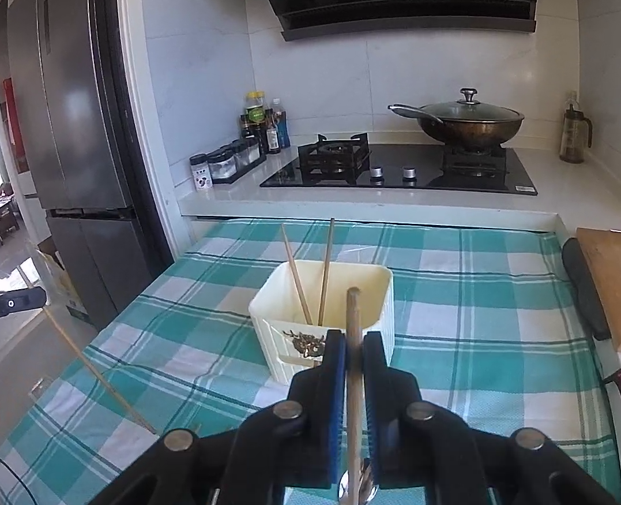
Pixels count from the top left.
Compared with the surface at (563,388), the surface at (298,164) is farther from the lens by 767 millimetres.
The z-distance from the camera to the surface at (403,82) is 1132 millimetres.
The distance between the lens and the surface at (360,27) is 1006 millimetres.
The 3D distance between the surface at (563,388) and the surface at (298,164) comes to 964 millimetres.
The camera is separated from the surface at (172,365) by 521 millimetres.
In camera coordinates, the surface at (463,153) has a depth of 876 millimetres.
